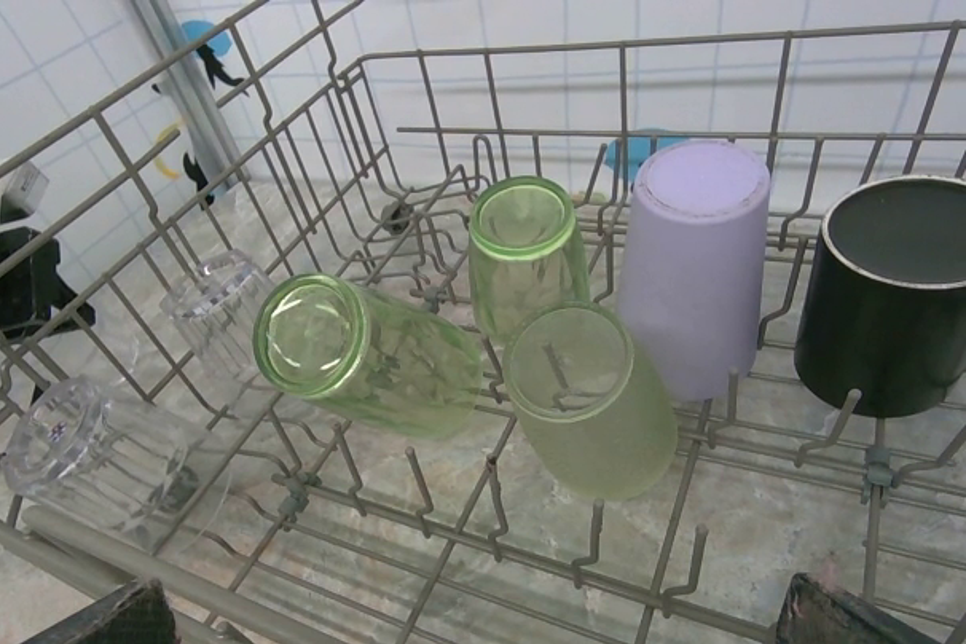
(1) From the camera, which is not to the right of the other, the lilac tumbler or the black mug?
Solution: the lilac tumbler
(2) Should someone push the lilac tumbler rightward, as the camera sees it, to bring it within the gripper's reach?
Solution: no
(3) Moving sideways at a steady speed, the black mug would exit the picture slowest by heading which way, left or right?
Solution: left
